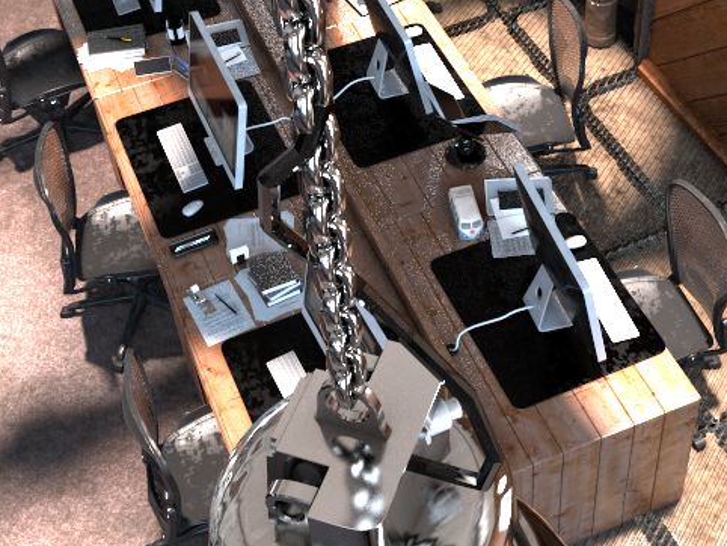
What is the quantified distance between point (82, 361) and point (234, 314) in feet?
3.86

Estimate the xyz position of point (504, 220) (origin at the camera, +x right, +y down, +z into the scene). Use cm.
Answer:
(62, -23, 582)

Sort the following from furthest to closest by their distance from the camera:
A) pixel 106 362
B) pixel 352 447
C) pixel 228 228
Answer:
pixel 106 362 > pixel 228 228 > pixel 352 447

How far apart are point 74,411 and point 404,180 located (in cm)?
185

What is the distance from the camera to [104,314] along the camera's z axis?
6.62m

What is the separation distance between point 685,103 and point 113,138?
3051 millimetres

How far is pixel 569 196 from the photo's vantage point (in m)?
6.91

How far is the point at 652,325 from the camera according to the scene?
5.40 meters

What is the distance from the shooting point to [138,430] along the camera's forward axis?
4.93 m

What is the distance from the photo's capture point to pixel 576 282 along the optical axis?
16.0 ft

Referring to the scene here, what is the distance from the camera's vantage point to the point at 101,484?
5991 mm

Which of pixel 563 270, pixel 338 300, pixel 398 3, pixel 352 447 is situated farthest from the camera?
pixel 398 3

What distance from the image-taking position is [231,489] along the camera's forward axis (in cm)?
90

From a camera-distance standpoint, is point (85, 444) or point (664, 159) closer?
point (85, 444)

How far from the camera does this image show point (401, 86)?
21.1ft

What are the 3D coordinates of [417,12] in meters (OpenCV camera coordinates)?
(0.27, -1.34, 6.80)

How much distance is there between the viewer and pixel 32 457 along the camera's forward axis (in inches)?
241

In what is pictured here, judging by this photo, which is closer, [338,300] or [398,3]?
[338,300]

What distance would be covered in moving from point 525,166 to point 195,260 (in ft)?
5.04

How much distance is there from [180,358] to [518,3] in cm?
311

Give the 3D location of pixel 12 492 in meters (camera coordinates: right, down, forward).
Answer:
(-1.53, 0.95, 6.00)

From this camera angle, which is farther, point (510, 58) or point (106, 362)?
point (510, 58)

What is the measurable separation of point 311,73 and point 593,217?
6309 mm
